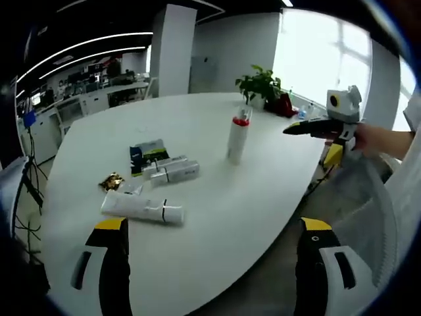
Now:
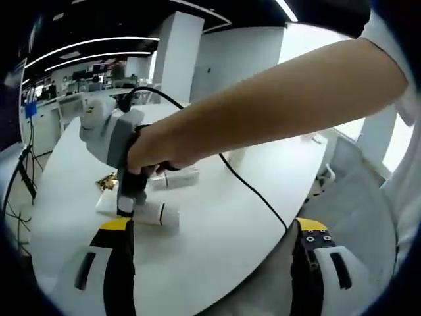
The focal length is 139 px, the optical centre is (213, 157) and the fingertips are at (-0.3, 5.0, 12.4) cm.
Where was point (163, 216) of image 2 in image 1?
[165, 212]
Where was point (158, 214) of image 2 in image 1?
[161, 211]
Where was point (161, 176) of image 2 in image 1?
[162, 172]
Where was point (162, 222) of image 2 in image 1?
[164, 218]
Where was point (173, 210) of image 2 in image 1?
[175, 206]
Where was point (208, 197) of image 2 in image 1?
[210, 190]
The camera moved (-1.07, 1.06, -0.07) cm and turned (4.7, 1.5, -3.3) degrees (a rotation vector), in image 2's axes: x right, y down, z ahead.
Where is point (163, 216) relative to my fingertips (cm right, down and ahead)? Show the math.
In image 1: (165, 212)
Lens distortion: too large to triangulate
Depth ≈ 21.5 cm
Right of the camera ≈ -8.6 cm
Down from the camera ≈ 10.1 cm
From the fingertips = (right, down, depth) − fingertips = (-8.6, 10.1, 21.5) − (-0.3, 5.0, 12.4) = (-8.3, 5.1, 9.1) cm
Between the fingers? no
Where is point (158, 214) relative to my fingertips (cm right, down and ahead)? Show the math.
In image 1: (161, 211)
Lens distortion: too large to triangulate
Depth ≈ 21.5 cm
Right of the camera ≈ -9.5 cm
Down from the camera ≈ 9.8 cm
From the fingertips = (right, down, depth) − fingertips = (-9.5, 9.8, 21.5) − (-0.3, 5.0, 12.4) = (-9.2, 4.8, 9.1) cm
Between the fingers? no
